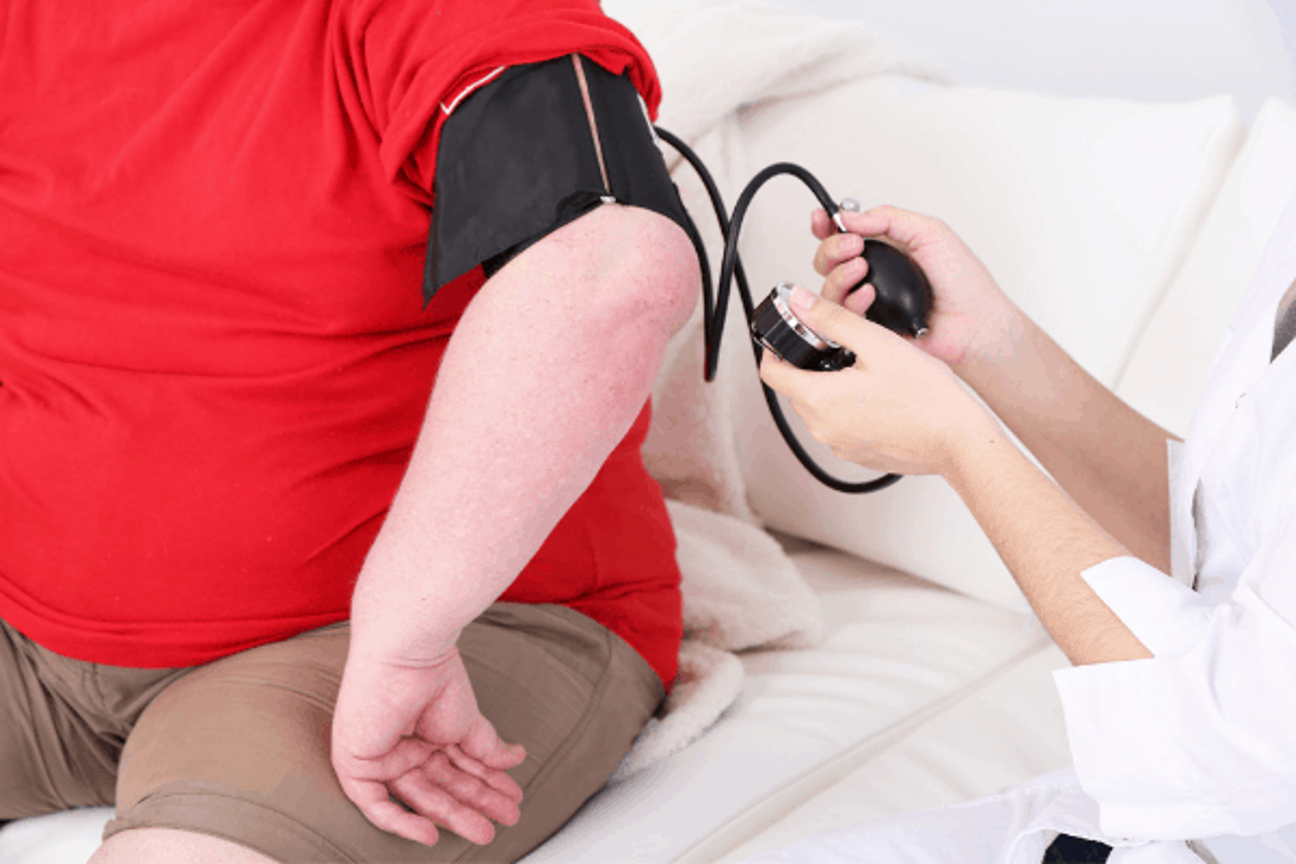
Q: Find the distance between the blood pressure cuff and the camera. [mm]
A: 983 mm
